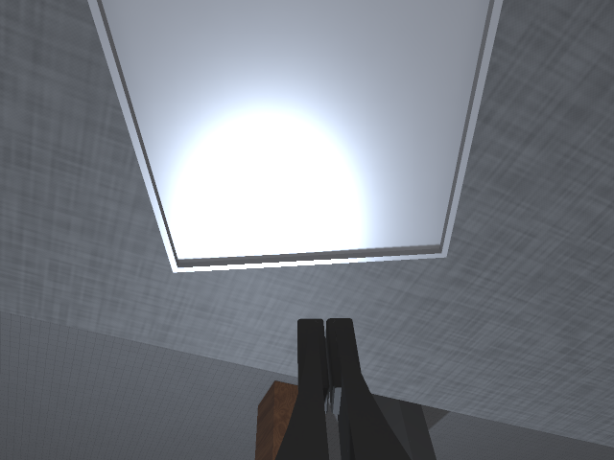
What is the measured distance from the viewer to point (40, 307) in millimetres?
411

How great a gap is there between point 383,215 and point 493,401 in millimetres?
364

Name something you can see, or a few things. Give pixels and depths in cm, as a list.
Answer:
- tray (299, 123): 30.4 cm

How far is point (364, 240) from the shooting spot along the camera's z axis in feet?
1.224

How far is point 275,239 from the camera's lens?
0.368m

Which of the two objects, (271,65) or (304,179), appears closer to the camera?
(271,65)

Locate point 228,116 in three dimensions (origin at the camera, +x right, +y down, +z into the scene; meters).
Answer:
(-0.057, -0.083, 0.299)

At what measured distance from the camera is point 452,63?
283mm

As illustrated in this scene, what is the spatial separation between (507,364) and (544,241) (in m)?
0.196

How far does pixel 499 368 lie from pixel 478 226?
9.28 inches

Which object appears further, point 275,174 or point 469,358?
point 469,358

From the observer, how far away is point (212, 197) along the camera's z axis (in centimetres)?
33.9

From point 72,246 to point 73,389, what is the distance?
1.562 metres

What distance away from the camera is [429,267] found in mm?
401

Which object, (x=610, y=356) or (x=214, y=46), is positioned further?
(x=610, y=356)

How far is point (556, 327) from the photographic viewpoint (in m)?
0.465

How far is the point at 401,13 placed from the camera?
26.3cm

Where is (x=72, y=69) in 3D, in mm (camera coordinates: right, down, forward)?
(-159, -109, 278)
